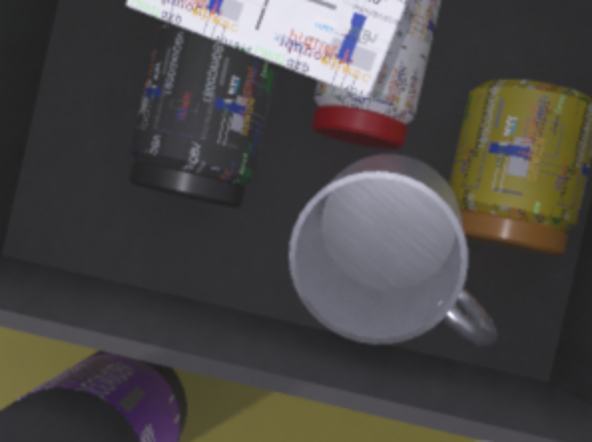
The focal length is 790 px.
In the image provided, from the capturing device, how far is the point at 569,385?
0.511m

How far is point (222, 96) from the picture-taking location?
18.53 inches

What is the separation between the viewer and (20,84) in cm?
51.2

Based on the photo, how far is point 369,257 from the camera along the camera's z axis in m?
0.498

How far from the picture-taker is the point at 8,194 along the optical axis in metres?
0.533

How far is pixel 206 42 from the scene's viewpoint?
469mm

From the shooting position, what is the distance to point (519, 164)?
0.471 m

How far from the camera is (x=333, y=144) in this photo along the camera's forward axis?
549 mm

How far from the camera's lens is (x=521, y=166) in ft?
1.545
